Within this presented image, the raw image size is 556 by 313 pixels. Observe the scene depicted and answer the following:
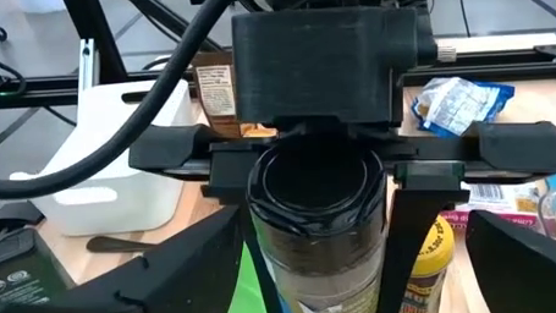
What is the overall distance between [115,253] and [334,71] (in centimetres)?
37.4

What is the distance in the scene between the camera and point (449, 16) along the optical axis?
3.217 m

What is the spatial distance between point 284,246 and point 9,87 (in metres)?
0.775

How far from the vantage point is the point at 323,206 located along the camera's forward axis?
11.9 centimetres

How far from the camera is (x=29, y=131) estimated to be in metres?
2.455

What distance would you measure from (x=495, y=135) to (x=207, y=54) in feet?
1.312

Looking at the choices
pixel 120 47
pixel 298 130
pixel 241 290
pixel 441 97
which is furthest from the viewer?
pixel 120 47

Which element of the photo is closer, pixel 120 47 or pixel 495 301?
pixel 495 301

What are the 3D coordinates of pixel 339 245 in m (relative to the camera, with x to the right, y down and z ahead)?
(0.019, 0.027, 0.118)

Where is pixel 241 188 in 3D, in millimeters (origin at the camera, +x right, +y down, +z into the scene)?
(-15, 14, 172)

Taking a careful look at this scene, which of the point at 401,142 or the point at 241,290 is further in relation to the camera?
the point at 241,290

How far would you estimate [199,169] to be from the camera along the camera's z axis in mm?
182

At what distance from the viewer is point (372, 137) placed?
6.40 inches

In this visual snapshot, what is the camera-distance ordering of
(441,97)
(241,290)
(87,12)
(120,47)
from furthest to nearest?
(120,47)
(87,12)
(441,97)
(241,290)

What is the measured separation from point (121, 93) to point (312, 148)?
0.478m

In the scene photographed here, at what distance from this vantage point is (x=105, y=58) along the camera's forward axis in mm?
634

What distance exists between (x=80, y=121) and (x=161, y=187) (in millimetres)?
187

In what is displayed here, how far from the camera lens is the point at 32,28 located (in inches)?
149.92

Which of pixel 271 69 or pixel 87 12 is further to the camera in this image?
pixel 87 12

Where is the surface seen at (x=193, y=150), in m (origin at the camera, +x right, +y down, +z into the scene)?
(-0.036, -0.002, 0.180)

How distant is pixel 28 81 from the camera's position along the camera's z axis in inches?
29.03

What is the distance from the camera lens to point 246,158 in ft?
0.584

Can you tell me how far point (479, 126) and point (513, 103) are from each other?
466mm
